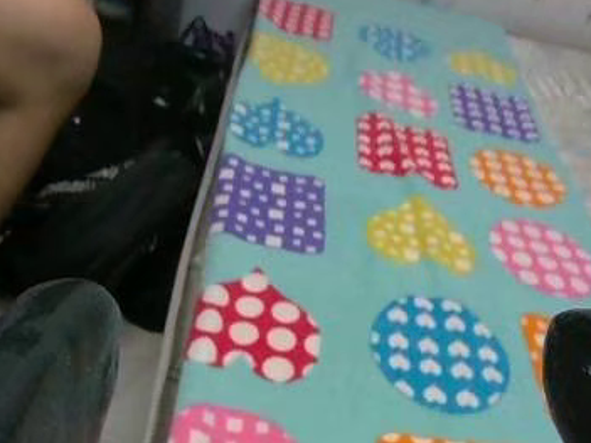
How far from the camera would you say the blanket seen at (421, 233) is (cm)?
75.9 centimetres

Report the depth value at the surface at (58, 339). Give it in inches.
3.1 inches

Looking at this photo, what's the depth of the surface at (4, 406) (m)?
0.065 metres

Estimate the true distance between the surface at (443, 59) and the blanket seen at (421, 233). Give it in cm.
50.2 centimetres

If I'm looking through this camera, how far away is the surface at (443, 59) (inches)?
45.8 inches

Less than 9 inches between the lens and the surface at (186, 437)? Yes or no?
no

